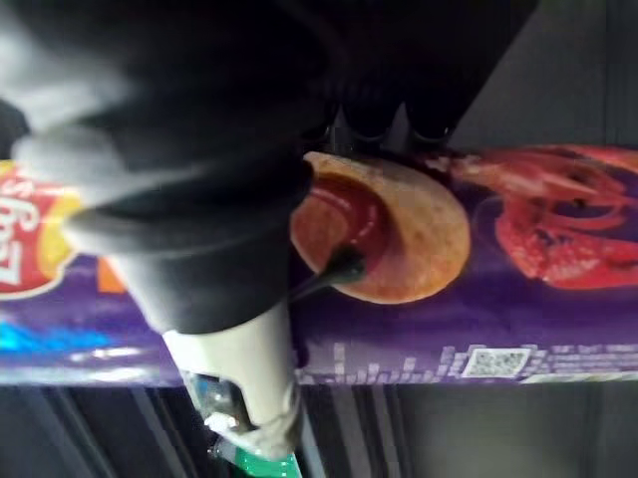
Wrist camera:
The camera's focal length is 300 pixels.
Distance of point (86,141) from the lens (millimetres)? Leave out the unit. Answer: 45
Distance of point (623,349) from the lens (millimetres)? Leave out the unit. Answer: 79
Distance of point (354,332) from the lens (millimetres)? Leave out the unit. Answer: 81
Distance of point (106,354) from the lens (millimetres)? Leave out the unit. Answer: 81
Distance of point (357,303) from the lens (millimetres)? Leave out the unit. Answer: 81
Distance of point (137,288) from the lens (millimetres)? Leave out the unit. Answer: 60
